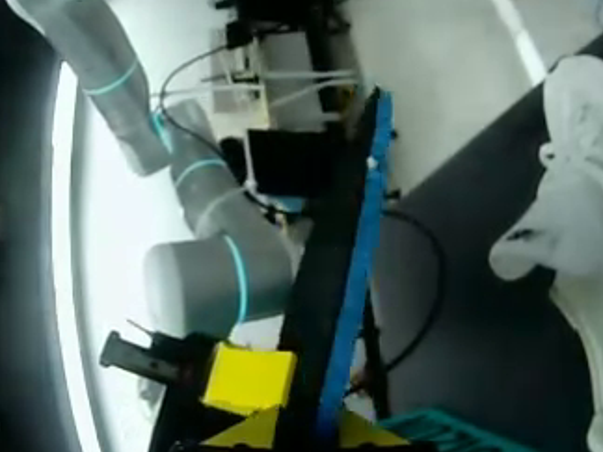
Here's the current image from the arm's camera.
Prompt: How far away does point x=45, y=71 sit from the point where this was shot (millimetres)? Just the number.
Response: 2935

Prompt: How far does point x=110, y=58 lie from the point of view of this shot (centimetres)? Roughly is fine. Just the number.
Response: 46

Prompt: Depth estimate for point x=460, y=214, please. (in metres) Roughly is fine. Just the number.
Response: 0.52

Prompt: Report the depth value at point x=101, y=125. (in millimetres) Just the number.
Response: 3276

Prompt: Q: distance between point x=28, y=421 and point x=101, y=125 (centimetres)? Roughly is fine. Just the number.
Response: 269

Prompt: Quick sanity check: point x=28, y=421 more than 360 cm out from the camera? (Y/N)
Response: N

